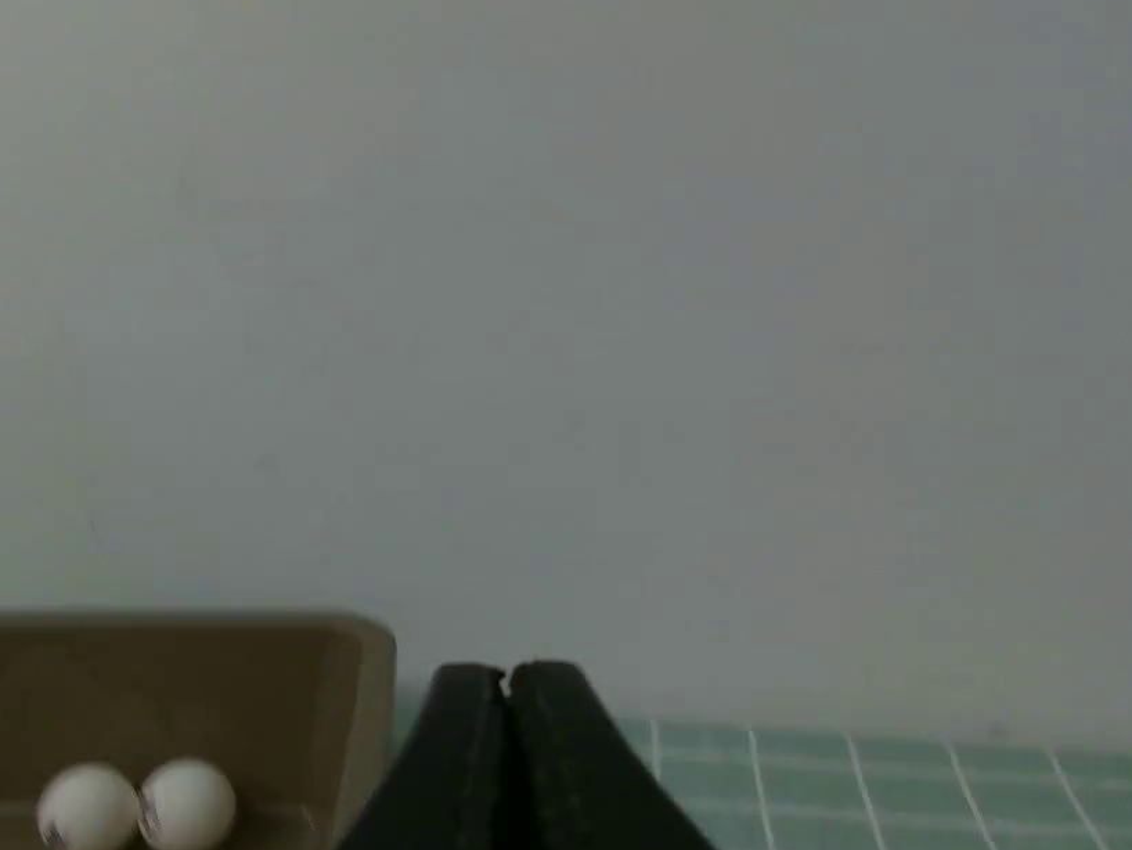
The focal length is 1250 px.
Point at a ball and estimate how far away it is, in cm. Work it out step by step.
Location: (186, 792)
Edges: (141, 809), (235, 809)
Size in pixels = 235 - 141 = 94 px
Physical size ~ 3.9 cm
Distance = focal length * physical size / size in pixels = 1250 * 3.9 / 94 = 51.9 cm
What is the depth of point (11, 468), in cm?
63.3
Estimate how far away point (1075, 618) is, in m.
0.597
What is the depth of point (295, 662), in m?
0.543
